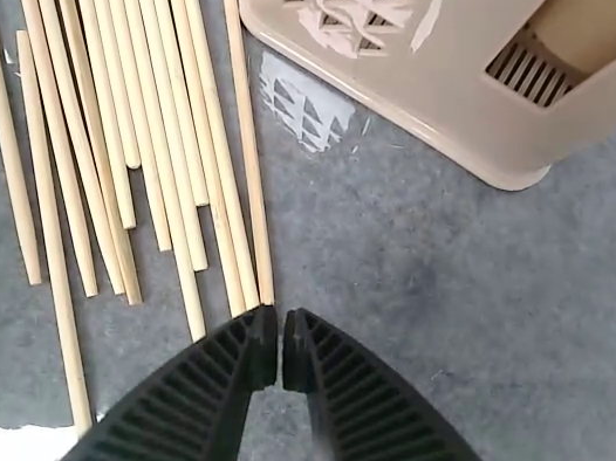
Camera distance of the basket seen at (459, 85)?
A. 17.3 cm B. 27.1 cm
A.
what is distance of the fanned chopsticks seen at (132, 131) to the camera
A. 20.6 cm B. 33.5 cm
A.
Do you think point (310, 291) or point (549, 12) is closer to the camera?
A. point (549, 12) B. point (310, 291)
A.
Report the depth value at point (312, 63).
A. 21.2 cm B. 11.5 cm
A.
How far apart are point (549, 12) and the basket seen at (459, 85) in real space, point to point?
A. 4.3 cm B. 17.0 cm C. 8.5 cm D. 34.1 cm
A.
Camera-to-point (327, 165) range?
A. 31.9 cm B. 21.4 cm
B.
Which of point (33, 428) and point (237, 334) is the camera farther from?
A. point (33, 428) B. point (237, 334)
A.
